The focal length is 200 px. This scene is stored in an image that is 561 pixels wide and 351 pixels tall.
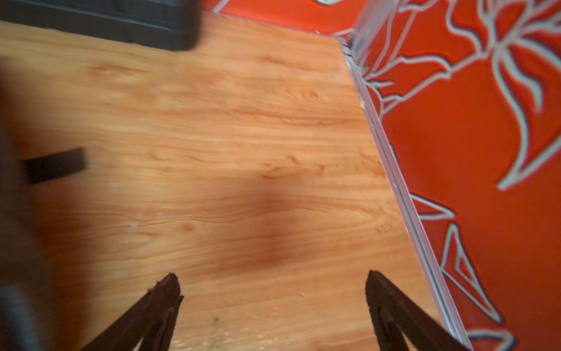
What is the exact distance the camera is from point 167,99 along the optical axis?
9.66 inches

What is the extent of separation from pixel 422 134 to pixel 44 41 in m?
0.52

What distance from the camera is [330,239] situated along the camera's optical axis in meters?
0.22

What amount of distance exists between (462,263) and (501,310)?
0.05 meters

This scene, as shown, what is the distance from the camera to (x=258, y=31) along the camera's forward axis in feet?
1.14

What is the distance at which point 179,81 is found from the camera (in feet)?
0.86

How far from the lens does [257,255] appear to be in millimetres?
196

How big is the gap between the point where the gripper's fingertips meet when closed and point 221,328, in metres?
0.11

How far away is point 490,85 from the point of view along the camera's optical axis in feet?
0.75

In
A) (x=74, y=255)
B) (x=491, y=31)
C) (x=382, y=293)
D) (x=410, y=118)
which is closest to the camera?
(x=382, y=293)

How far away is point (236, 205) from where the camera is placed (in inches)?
8.32

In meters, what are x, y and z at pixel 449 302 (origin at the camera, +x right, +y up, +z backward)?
(0.229, -0.162, -0.256)

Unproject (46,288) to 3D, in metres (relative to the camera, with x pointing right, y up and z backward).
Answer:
(-0.171, -0.083, -0.146)

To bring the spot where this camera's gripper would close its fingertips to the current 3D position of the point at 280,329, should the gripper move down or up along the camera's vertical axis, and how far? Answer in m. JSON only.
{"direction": "down", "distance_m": 0.083}

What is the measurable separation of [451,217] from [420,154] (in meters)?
0.09

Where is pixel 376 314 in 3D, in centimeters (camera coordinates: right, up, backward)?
(4.5, -6.0, -8.7)

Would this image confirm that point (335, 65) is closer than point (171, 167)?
No

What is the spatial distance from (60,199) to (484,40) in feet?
1.57

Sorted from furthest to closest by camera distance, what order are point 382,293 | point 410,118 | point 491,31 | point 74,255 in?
1. point 410,118
2. point 491,31
3. point 74,255
4. point 382,293

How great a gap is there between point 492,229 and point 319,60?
331 millimetres

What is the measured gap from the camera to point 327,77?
343 mm

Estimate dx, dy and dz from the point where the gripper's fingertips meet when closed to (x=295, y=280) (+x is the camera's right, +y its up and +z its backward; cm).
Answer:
(2.2, -5.2, -10.0)

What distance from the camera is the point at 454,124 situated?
26.5cm

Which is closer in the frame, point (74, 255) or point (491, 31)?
point (74, 255)

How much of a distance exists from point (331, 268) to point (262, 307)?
80 mm

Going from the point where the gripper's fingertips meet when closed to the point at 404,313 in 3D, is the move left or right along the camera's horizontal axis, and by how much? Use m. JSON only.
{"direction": "right", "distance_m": 0.046}

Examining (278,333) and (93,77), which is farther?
(93,77)
